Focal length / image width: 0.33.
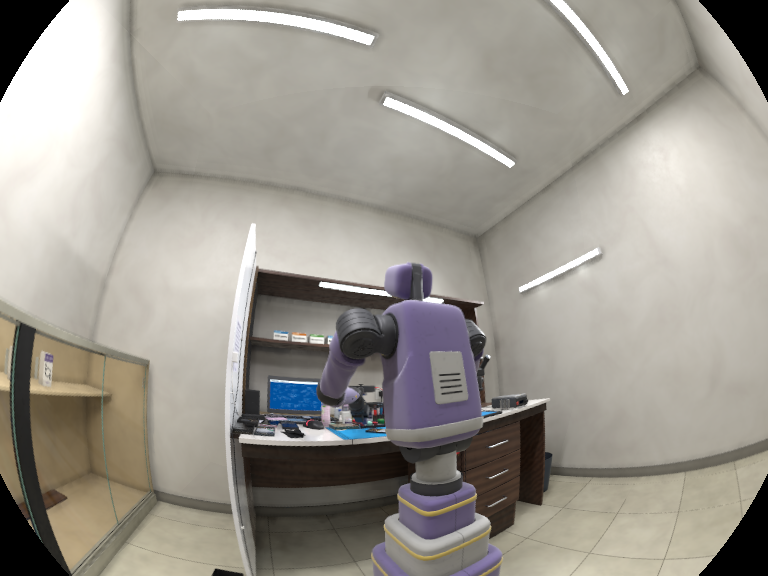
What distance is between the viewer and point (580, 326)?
1612 millimetres

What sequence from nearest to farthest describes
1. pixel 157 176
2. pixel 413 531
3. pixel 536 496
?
pixel 413 531, pixel 536 496, pixel 157 176

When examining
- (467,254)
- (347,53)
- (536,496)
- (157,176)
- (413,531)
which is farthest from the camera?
(467,254)

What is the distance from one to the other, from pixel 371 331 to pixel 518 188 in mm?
2287

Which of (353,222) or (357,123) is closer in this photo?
(357,123)

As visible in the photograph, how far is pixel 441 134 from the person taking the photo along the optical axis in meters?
1.610

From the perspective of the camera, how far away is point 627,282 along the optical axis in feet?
4.159

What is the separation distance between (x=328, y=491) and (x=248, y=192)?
2.417 m

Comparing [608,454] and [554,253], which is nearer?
[608,454]

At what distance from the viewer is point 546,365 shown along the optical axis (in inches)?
72.70

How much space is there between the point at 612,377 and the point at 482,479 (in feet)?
4.129

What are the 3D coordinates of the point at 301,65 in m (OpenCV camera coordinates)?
(-0.487, -1.314, 1.060)

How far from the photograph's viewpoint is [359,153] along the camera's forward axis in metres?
1.780

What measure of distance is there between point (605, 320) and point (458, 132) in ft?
5.760

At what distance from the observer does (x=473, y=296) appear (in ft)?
8.392

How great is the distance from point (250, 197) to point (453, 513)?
2.335 metres

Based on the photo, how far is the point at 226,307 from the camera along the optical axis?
1.535 metres

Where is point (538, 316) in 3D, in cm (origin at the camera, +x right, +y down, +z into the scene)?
(139.1, 25.7, 201.9)

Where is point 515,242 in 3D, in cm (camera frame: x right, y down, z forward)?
(134.6, -46.6, 236.8)

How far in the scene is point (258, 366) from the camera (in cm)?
150.2

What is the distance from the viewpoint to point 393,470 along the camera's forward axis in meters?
1.557

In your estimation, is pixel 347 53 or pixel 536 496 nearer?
pixel 347 53

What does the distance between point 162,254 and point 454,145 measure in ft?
7.757
